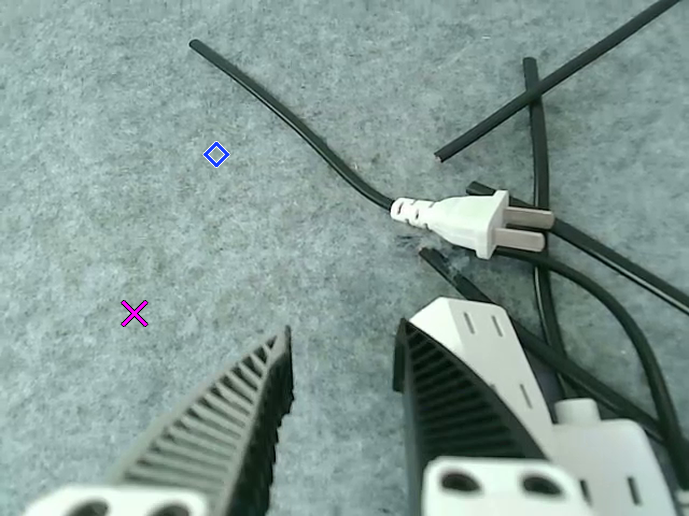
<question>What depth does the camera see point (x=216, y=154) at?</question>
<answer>Roughly 20.8 centimetres.</answer>
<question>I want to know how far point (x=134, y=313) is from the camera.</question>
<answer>Roughly 19.1 centimetres.</answer>
